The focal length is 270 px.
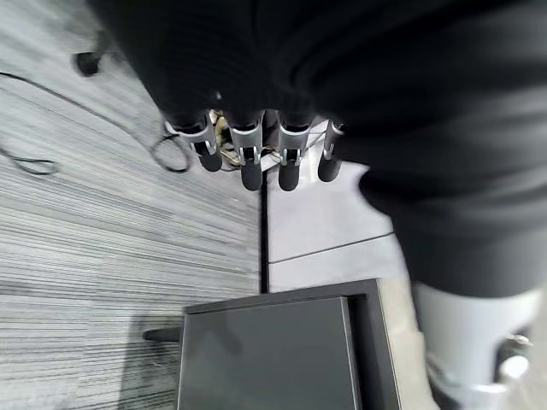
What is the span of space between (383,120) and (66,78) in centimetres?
88.7

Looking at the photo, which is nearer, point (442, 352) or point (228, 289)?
point (442, 352)

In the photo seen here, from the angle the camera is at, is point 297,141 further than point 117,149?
No

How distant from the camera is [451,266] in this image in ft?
0.281

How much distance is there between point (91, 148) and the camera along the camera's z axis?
681mm

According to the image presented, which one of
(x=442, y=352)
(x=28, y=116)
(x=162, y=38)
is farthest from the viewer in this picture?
(x=28, y=116)

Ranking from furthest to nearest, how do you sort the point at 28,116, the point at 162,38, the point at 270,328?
the point at 28,116 → the point at 270,328 → the point at 162,38

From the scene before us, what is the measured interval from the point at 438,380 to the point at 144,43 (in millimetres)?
161

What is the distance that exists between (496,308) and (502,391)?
0.049 meters

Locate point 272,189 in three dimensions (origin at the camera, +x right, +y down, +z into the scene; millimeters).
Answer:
(-26, -131, 1085)

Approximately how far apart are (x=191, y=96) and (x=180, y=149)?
0.873 metres

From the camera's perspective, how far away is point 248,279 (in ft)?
3.174

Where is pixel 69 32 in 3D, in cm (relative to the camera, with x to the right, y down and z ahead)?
(-54.6, -49.4, 69.6)

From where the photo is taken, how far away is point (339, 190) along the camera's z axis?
90.0 cm

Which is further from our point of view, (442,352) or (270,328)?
(270,328)

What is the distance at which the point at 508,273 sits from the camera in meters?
0.078

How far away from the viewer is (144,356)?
657 mm

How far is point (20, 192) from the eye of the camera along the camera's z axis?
55.5 centimetres

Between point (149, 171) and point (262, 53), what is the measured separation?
0.818m

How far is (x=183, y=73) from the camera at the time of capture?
7.3cm

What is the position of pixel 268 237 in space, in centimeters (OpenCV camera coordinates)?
(-3.8, 6.4, 102.4)

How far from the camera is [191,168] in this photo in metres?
0.893

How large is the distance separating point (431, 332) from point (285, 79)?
10.6 centimetres
